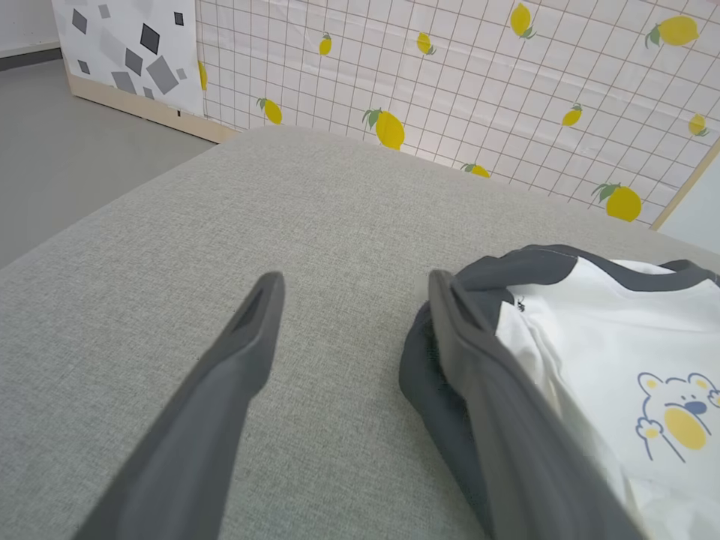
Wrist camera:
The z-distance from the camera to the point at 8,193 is 78.8 cm.
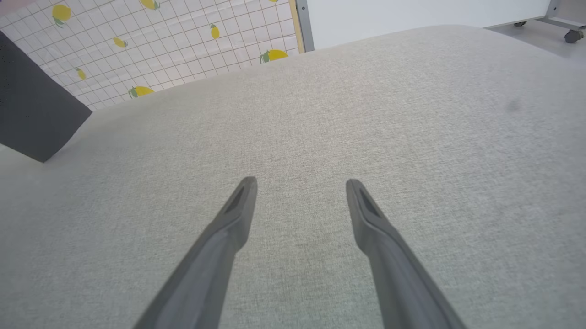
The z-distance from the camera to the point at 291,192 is 18.1 cm.
